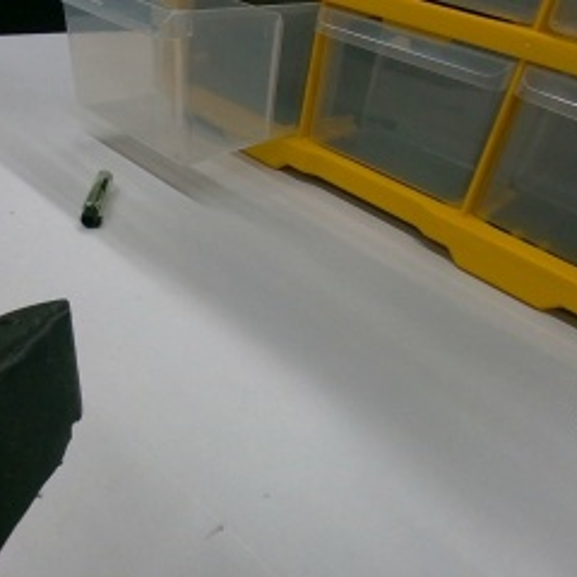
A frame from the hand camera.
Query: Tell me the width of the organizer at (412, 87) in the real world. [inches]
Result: 3.1 inches.
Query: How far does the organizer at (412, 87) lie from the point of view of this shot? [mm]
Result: 284 millimeters.
